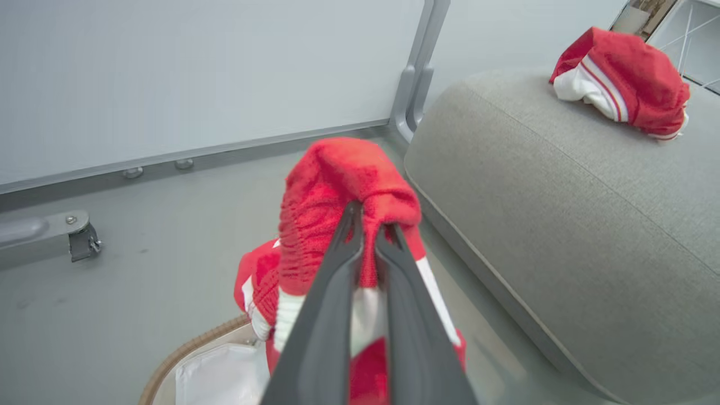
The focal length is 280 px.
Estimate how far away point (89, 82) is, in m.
0.406
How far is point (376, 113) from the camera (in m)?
0.779
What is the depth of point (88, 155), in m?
0.474
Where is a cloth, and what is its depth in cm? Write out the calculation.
Position in the image: (613, 73)
Endpoints: (611, 118), (643, 41)
Apparent size = √((643 − 611)² + (118 − 41)²) = 83 px
Physical size ≈ 10.1 cm
Depth = focal length × physical size / apparent size = 280 × 10.1 / 83 = 34.1 cm
